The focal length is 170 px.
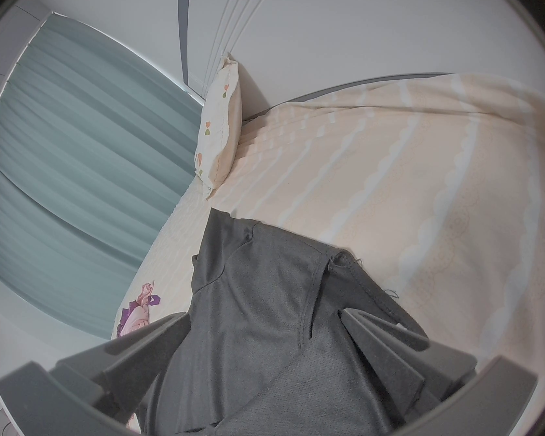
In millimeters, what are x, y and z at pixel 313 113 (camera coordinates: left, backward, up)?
(-91, -333, 226)

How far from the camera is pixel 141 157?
109.0 centimetres

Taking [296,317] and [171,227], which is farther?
[171,227]

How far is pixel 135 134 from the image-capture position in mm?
1008

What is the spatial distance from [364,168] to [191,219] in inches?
21.13

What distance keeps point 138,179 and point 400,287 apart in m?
1.617

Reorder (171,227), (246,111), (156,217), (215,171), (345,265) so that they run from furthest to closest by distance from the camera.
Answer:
1. (156,217)
2. (171,227)
3. (246,111)
4. (215,171)
5. (345,265)

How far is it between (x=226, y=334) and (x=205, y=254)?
0.457ft

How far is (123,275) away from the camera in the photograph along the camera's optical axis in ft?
4.130

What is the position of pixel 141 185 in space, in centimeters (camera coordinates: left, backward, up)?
(107.5, -115.4, 28.8)

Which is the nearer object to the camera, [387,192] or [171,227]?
[387,192]

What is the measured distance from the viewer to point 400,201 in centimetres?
13.5

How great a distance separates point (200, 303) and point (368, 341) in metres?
0.256

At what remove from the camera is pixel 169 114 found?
1088mm

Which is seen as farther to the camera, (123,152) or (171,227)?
(123,152)

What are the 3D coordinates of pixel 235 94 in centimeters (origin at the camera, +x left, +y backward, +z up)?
(10.5, -43.7, 37.4)

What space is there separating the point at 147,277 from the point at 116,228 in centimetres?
92.0

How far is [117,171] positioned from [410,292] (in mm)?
1697

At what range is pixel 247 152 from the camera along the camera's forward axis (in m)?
0.499

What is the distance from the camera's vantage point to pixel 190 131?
4.014ft

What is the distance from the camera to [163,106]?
1042 millimetres

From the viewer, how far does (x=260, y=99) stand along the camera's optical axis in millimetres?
514

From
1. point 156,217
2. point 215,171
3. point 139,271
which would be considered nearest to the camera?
point 215,171
